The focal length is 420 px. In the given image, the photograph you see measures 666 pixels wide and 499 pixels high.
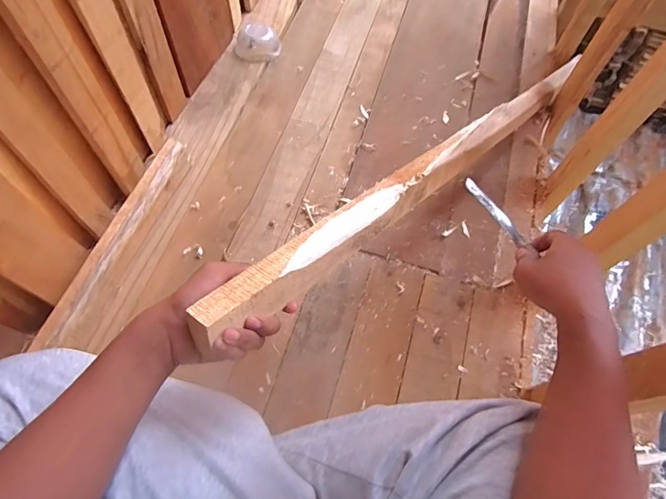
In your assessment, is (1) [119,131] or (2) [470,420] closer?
(2) [470,420]

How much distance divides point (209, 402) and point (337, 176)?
0.443 meters

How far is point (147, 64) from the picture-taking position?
0.697 m

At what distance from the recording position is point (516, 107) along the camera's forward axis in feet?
2.489

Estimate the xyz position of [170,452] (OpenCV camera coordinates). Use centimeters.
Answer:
(-16.1, 20.1, 41.2)

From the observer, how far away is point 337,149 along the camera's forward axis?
2.621 feet

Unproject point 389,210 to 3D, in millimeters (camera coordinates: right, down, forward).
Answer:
(73, -50, 537)

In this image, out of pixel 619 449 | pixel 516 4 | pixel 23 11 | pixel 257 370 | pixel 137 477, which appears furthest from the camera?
pixel 516 4

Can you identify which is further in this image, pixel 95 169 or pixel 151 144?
pixel 151 144

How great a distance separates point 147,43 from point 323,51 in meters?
0.386

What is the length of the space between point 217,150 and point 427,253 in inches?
16.96

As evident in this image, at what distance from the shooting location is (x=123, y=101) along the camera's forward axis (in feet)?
2.148

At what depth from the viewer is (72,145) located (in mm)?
582

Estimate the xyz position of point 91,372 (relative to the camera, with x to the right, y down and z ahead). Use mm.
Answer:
(-217, 111, 375)

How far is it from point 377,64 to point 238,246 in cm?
51.8

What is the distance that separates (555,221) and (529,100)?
1.820 ft

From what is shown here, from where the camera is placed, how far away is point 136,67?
0.653 metres

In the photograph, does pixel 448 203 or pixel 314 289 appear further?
pixel 448 203

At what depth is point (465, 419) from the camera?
42.5cm

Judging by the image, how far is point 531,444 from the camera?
38.1cm

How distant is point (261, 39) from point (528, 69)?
1.943 ft

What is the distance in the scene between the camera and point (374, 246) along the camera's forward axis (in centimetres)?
70.9

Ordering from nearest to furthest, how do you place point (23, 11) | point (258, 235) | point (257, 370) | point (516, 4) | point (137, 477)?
point (137, 477) → point (23, 11) → point (257, 370) → point (258, 235) → point (516, 4)
